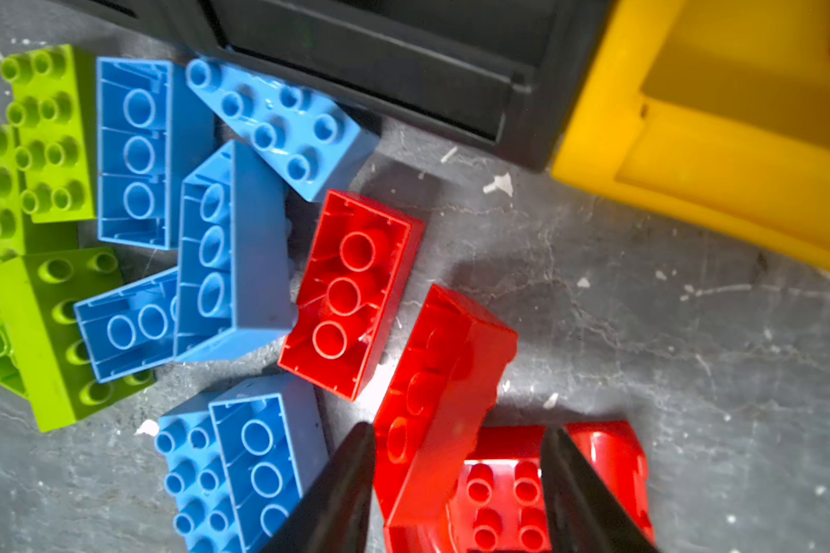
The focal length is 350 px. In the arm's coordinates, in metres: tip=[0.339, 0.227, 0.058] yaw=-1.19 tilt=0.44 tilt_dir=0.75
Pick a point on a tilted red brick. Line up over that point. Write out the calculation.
Tilted red brick: pixel (445, 386)
Going straight down, the gripper lands at: (461, 415)
Offset right in the image ≈ -0.004 m
Offset up in the image ≈ 0.009 m
Image right, in the arm's axes = (cos(yaw), sin(yaw)) = (cos(-1.19), sin(-1.19)) = (0.372, -0.928)
Image up, in the arm's axes = (-sin(yaw), cos(yaw)) = (0.928, 0.372)
Move = offset right × image right + offset up × image up = -0.004 × (0.372, -0.928) + 0.009 × (0.928, 0.372) = (0.007, 0.007) m
Goal = tip + move = (0.339, 0.227) + (0.007, 0.007) = (0.346, 0.234) m
Distance to move = √(0.007² + 0.007²) = 0.010 m
Lined up before the move (within 0.02 m)? 0.010 < 0.02, so yes
